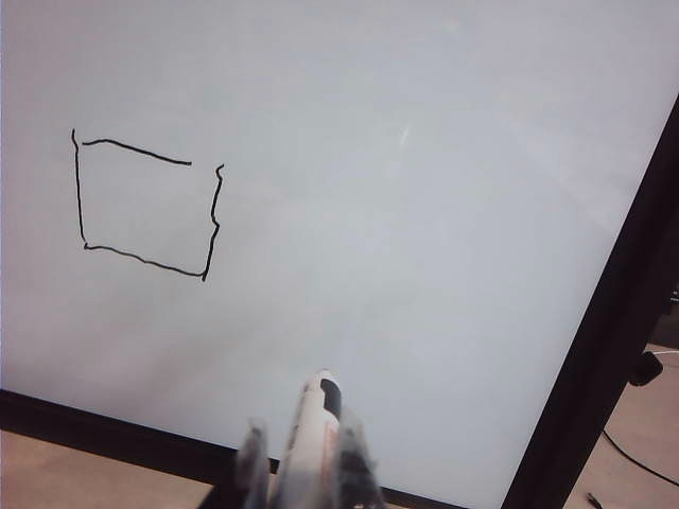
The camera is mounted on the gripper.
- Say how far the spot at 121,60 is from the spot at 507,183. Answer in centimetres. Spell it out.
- Twenty-five centimetres
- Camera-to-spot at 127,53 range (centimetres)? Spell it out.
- Thirty centimetres
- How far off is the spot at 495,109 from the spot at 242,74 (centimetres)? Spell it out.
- Fifteen centimetres
